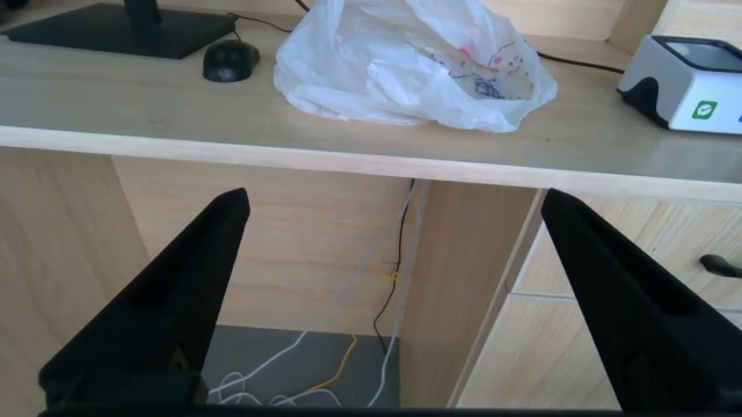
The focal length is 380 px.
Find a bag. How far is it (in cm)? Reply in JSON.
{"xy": [390, 61], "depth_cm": 28.1}
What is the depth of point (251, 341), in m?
1.135
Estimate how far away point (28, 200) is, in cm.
66.0
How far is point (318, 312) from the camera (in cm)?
111.5
